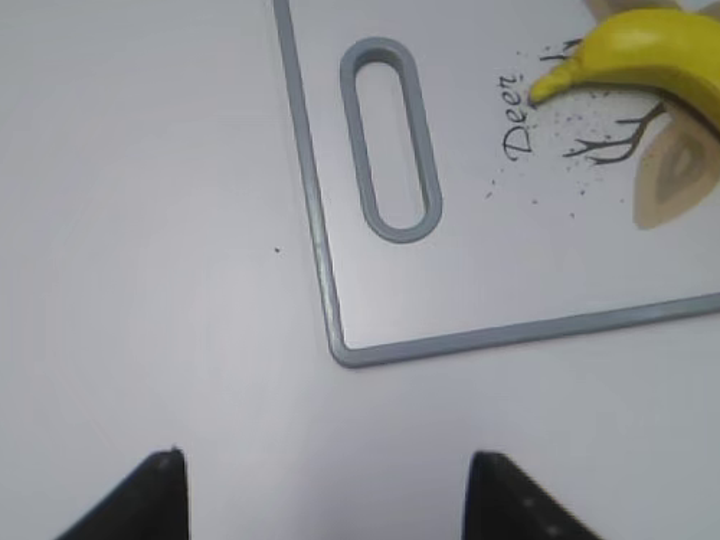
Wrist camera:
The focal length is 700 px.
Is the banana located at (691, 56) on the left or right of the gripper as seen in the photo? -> right
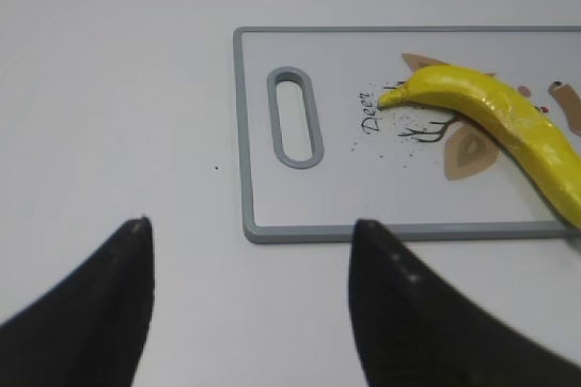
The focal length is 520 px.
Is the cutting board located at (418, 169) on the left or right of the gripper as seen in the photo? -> right
